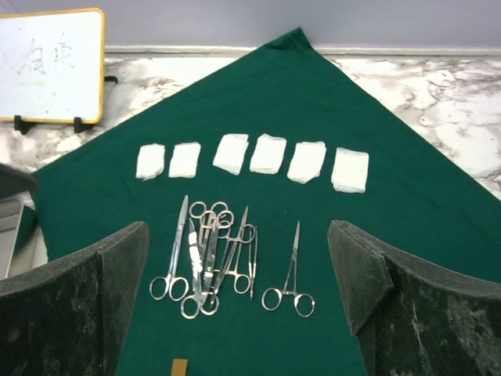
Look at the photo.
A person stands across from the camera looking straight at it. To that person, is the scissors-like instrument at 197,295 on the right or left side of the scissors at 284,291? Right.
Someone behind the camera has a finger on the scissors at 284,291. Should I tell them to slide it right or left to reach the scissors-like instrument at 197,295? Left.
